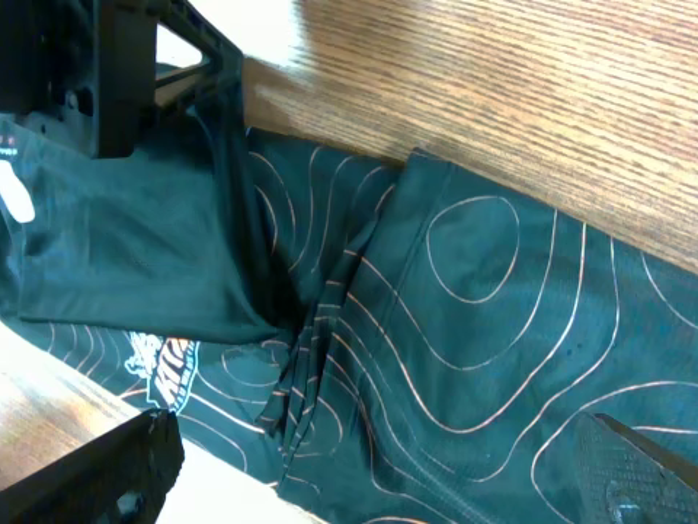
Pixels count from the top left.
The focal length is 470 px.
> distance from the surface at x=105, y=136 to the surface at x=316, y=478?
Options: 8.3 cm | 35.7 cm | 17.2 cm
17.2 cm
> distance from the surface at x=54, y=446 to the surface at x=607, y=70?
Options: 39.0 cm | 21.8 cm
39.0 cm
> distance from the surface at x=562, y=204 to the surface at x=319, y=479?
Options: 1.8 cm | 3.8 cm | 7.9 cm | 16.8 cm
16.8 cm
> Please determine whether the surface at x=54, y=446 is closer to the camera than the surface at x=319, y=479.
Options: No | Yes
No
> I want to know how far the surface at x=105, y=136 is from the camera.
Options: 9.3 cm | 14.6 cm
14.6 cm
> Find the distance between the surface at x=607, y=70 and the camera.
Options: 108.3 cm | 59.6 cm | 18.0 cm | 32.8 cm
18.0 cm
> which is nearer, the surface at x=652, y=466 or the surface at x=562, y=204
Options: the surface at x=652, y=466 | the surface at x=562, y=204
the surface at x=652, y=466
